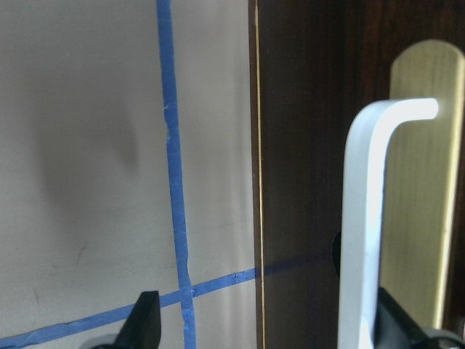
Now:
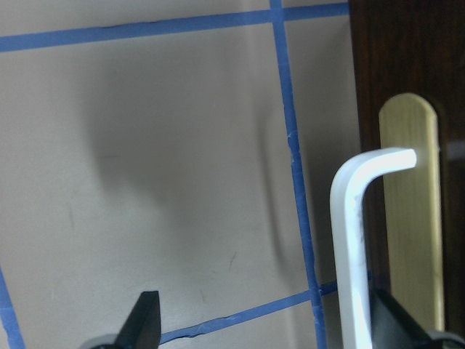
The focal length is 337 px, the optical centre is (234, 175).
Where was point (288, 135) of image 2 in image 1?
[165, 107]
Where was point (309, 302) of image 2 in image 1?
[178, 304]
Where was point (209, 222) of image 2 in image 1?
[51, 202]
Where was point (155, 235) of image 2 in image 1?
out of view
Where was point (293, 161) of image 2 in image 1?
[169, 138]
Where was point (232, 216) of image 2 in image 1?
[85, 197]
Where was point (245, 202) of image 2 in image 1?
[104, 181]
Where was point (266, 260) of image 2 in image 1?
[127, 254]
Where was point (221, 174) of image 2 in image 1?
[72, 143]
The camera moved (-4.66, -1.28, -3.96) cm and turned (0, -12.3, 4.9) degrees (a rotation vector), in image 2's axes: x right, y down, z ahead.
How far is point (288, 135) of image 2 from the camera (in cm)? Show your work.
Same point in image 1: (165, 107)
Lens distortion: small
Without the rotation = (165, 107) rotated by (0, 12.3, -4.9) degrees = (233, 111)
Disparity in x = 233 - 288 = -55 px
Pixels from centre = 233 - 234 = -1 px
Depth = (focal length * move right - pixels from centre * move ahead) / disparity = (337 * (-4.66) - (-1) * (-3.96)) / (-55) = (-1570.42 - 3.96) / (-55) = -1574.38 / (-55) = 28.6 cm
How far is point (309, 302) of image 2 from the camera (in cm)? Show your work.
Same point in image 1: (178, 304)
Lens distortion: small
Without the rotation = (178, 304) rotated by (0, 12.3, -4.9) degrees = (262, 304)
Disparity in x = 262 - 309 = -47 px
Pixels from centre = 262 - 234 = 28 px
Depth = (focal length * move right - pixels from centre * move ahead) / disparity = (337 * (-4.66) - 28 * (-3.96)) / (-47) = (-1570.42 - (-110.88)) / (-47) = -1459.54 / (-47) = 31.1 cm
